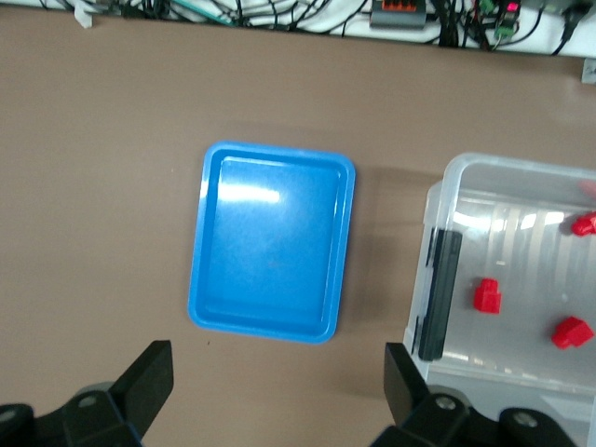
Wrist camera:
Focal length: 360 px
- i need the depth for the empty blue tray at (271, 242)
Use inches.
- 25.8 in.
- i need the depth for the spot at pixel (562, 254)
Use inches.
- 24.9 in.
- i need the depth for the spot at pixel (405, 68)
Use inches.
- 25.0 in.
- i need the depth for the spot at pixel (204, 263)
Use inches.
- 25.5 in.
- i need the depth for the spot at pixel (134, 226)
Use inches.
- 26.1 in.
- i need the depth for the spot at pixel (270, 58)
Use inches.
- 25.3 in.
